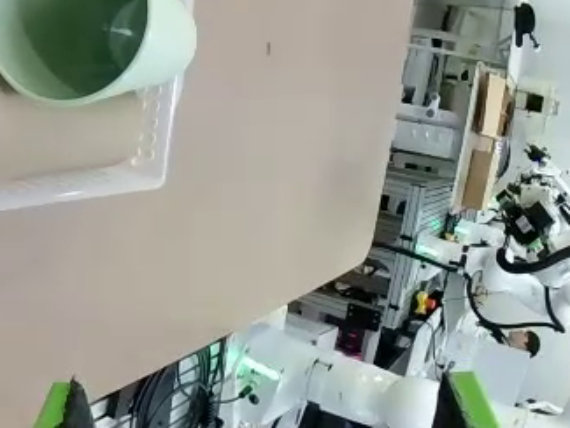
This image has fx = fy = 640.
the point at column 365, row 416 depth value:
109.2 cm
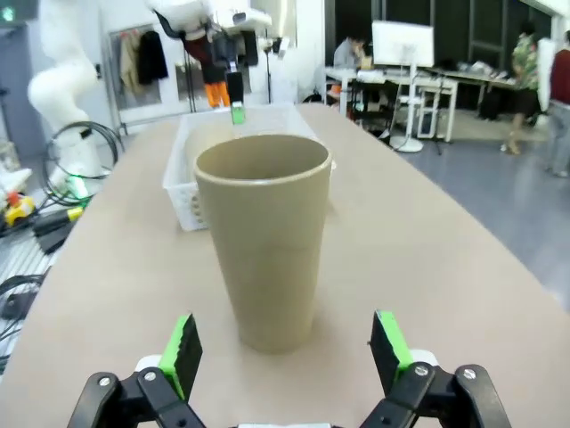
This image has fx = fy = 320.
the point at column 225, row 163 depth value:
22.0 cm
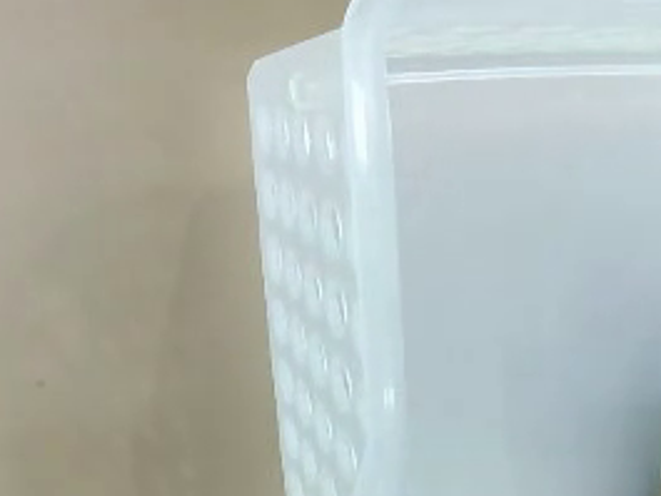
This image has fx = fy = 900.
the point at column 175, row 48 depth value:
18.6 cm
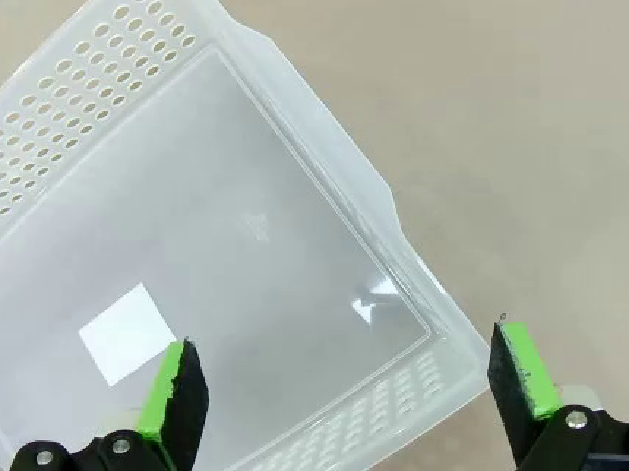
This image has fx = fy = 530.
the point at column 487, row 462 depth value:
23.1 cm
